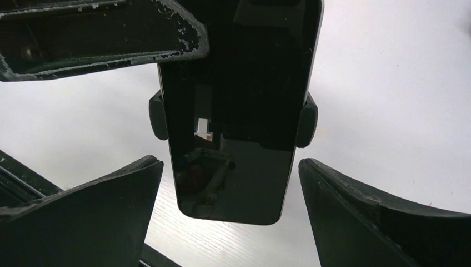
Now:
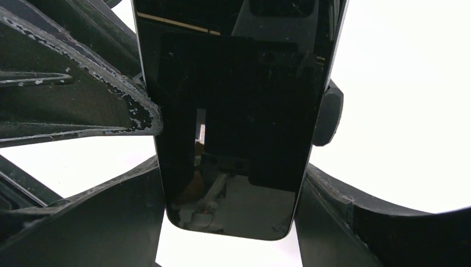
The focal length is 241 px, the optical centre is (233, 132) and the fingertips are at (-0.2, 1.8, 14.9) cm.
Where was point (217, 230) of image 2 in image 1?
[217, 219]
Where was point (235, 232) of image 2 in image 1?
[234, 219]
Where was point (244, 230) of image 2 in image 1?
[242, 217]
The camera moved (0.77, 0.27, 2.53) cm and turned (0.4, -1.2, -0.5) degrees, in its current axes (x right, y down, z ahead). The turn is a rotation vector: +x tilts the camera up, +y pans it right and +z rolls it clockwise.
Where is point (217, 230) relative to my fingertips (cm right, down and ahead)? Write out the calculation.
Match in image 1: (217, 219)
Lens distortion: small
With the camera's turn undone = (217, 219) rotated by (-0.4, 1.2, 0.5) degrees = (221, 221)
Parallax in y = 221 - 230 = -9 px, too small to triangulate
Depth by eye ≈ 13.2 cm
Right of the camera = (x - centre x) × depth / focal length = (217 - 233) × 13.2 / 241 = -0.9 cm
Down from the camera = (y - centre y) × depth / focal length = (230 - 132) × 13.2 / 241 = 5.4 cm
From the fingertips = (right, down, depth) - fingertips = (-0.9, 5.4, 13.2) - (-0.2, 1.8, 14.9) = (-0.7, 3.6, -1.7) cm
Between the fingers? maybe
